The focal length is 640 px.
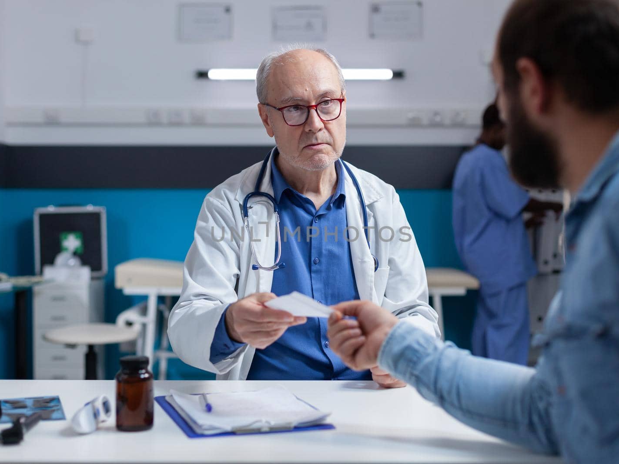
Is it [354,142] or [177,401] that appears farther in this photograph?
[354,142]

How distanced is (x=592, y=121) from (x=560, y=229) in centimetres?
317

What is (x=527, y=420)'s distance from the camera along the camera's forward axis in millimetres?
992

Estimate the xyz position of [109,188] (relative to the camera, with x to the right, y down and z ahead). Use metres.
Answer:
(-1.33, -0.29, 4.27)

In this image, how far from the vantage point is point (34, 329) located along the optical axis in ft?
12.7

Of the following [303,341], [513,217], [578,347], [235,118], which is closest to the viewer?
[578,347]

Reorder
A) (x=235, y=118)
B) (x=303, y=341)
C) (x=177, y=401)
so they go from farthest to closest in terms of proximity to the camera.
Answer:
1. (x=235, y=118)
2. (x=303, y=341)
3. (x=177, y=401)

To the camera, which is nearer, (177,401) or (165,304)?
(177,401)

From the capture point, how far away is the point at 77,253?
4.09 m

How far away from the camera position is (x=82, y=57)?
427 cm

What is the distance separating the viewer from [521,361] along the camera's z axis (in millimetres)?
3662

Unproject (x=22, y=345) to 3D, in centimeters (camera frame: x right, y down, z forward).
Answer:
(-172, 68, 386)

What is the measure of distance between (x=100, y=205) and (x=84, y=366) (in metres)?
1.07

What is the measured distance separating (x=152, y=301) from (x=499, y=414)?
281 cm

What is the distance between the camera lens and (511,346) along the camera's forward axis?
3638mm

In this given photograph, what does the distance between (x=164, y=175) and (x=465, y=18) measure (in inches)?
89.2

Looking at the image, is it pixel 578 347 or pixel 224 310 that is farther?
pixel 224 310

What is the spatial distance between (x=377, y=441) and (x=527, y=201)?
284 centimetres

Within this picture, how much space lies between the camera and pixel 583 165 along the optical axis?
0.91 meters

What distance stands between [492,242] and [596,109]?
2.81 m

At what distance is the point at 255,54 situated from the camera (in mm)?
4297

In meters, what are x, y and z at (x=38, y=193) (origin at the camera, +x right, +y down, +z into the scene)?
(-1.81, -0.26, 4.28)

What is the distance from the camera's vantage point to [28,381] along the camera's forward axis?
1.41 meters
